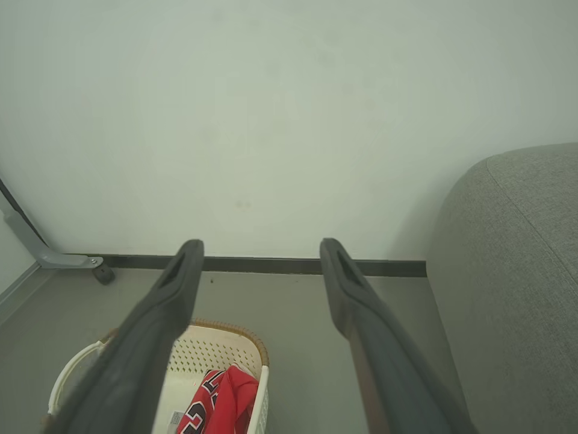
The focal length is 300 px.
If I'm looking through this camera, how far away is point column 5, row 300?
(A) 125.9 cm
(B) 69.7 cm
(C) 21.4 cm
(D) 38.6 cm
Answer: (B) 69.7 cm
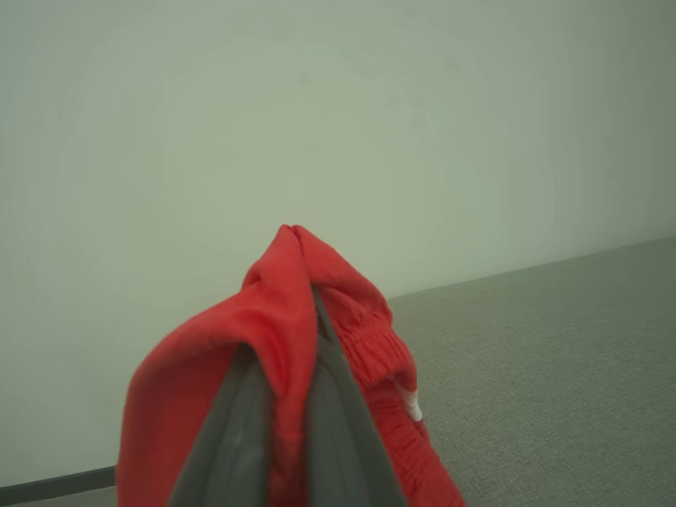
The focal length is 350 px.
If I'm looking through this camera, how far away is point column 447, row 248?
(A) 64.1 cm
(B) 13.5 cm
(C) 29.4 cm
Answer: (A) 64.1 cm
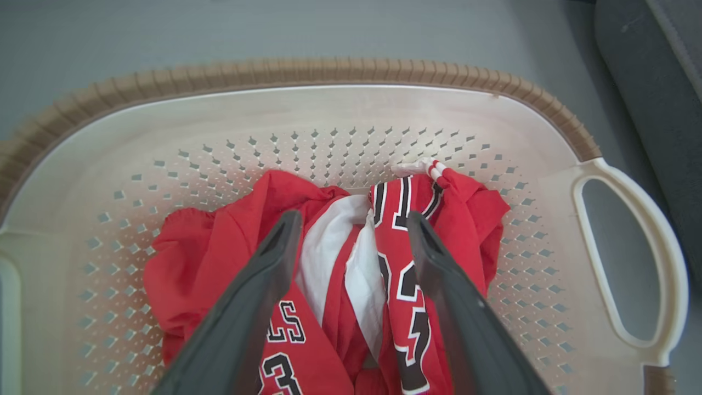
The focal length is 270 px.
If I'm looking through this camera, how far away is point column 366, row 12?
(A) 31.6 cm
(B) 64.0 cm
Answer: (A) 31.6 cm
